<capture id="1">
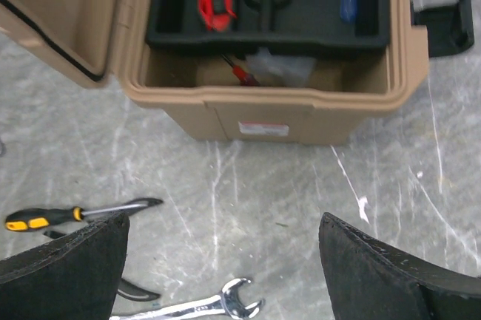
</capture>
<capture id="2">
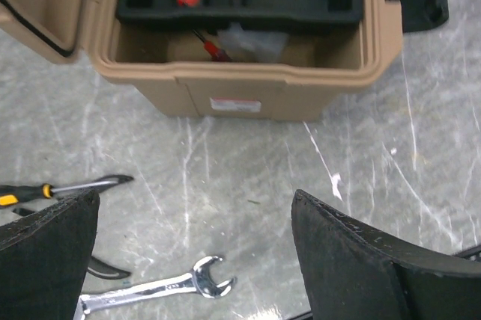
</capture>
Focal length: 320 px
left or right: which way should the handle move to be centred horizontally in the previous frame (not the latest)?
right

